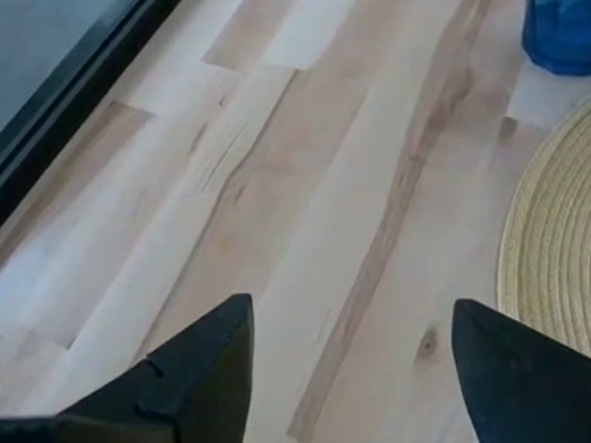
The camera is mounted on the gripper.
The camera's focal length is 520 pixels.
> I want to know how far the spot at pixel (x=306, y=144) is from the camera.
A) 16.2 centimeters
B) 7.9 centimeters
C) 33.4 centimeters
C
> Give the depth of the spot at pixel (x=215, y=128) relative to the camera.
A) 35.3 centimeters
B) 58.2 centimeters
A
> The spot at pixel (x=306, y=144) from the spot at pixel (x=236, y=368), distance?
A) 6.6 centimeters
B) 25.8 centimeters
C) 13.1 centimeters
D) 3.4 centimeters
B
> depth check: the spot at pixel (x=270, y=23) vs the spot at pixel (x=236, y=368), which is farther
A) the spot at pixel (x=236, y=368)
B) the spot at pixel (x=270, y=23)
B
> Please tell me the depth of the spot at pixel (x=214, y=131) as seen from the camera.
A) 8.4 centimeters
B) 4.1 centimeters
C) 17.2 centimeters
D) 35.3 centimeters
D
> I need to know: is the spot at pixel (x=102, y=96) over 60 centimeters from the camera?
A) Yes
B) No
B
